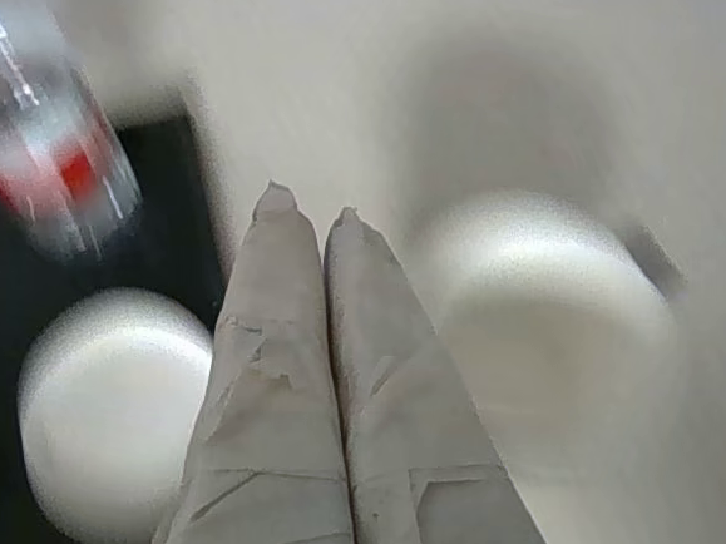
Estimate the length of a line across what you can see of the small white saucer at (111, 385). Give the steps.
Actual size: about 12.3 cm
Edge pixels: (67, 535), (140, 290)
Size in pixels = sqrt((140 - 67)^2 + (535 - 290)^2) = 256 px
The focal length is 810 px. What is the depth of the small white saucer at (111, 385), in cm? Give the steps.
Distance from the camera = focal length * actual size / size in pixels = 810 * 12.3 / 256 = 38.9 cm
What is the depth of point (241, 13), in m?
0.462
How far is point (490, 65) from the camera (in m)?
0.434
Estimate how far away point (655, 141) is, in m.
0.411
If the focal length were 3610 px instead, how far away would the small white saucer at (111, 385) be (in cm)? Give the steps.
Distance from the camera = focal length * actual size / size in pixels = 3610 * 12.3 / 256 = 173.4 cm
